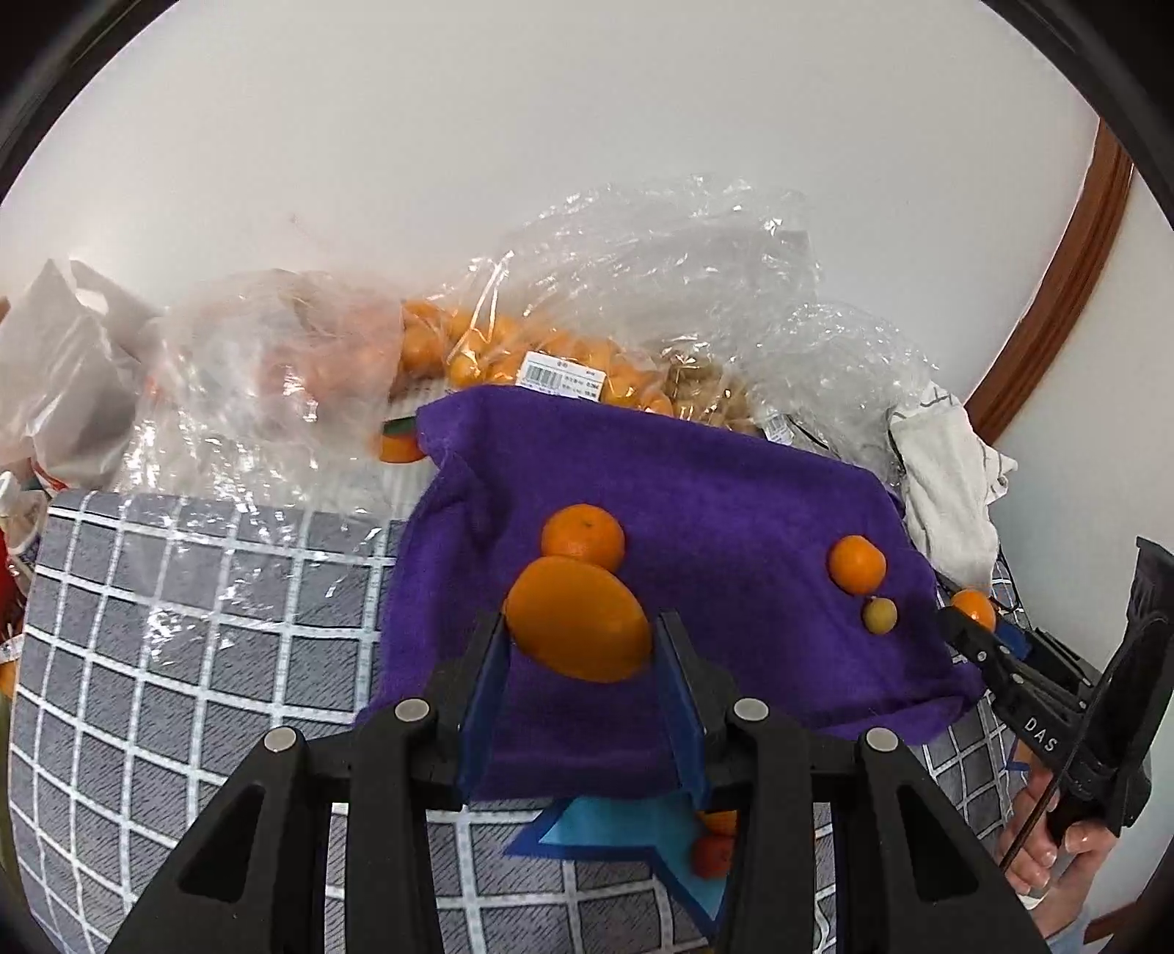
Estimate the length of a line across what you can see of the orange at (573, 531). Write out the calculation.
Actual size ≈ 4.0 cm
Edges: (545, 524), (624, 544)
Size in pixels = √((624 − 545)² + (544 − 524)²) = 81 px
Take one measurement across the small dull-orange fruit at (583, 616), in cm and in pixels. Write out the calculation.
Actual size ≈ 2.9 cm
Edges: (554, 670), (608, 572)
Size in pixels = √((608 − 554)² + (670 − 572)²) = 112 px
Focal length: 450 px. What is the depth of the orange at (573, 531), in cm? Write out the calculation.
Distance from the camera = focal length × actual size ÷ size in pixels = 450 × 4.0 ÷ 81 = 22.2 cm
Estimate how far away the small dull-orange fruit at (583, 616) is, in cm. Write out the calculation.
Distance from the camera = focal length × actual size ÷ size in pixels = 450 × 2.9 ÷ 112 = 11.7 cm
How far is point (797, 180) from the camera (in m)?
0.28
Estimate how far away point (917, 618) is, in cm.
25.3
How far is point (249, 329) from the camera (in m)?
0.19
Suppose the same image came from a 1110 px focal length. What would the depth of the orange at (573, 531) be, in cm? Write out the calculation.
Distance from the camera = focal length × actual size ÷ size in pixels = 1110 × 4.0 ÷ 81 = 54.8 cm
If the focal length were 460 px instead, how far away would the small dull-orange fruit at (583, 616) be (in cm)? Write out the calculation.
Distance from the camera = focal length × actual size ÷ size in pixels = 460 × 2.9 ÷ 112 = 11.9 cm
